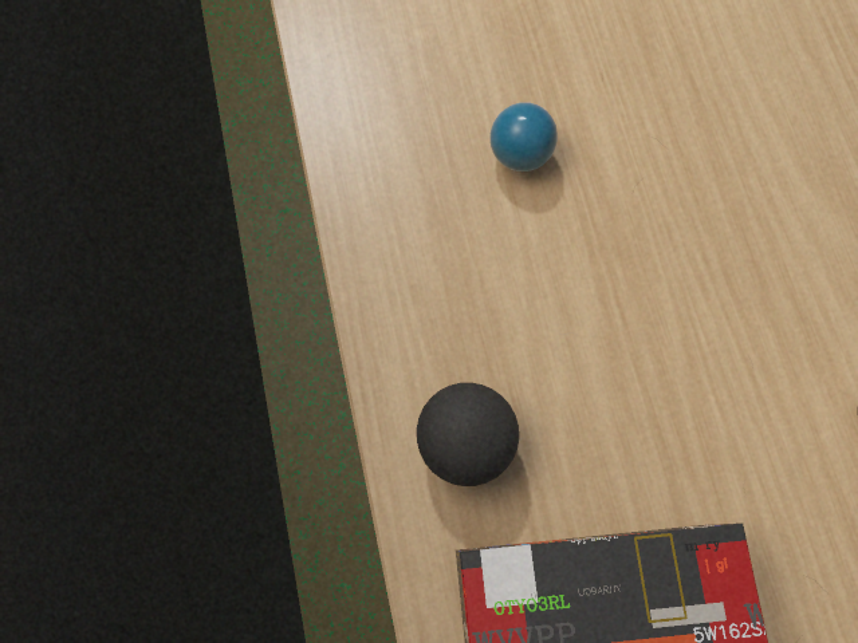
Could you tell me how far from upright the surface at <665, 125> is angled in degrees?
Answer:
90
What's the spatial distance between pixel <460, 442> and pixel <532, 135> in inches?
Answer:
7.6
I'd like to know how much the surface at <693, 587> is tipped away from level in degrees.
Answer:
0
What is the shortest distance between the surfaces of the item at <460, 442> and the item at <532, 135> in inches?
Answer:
5.7
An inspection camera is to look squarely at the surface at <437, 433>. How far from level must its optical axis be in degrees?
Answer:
51
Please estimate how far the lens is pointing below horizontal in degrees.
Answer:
73
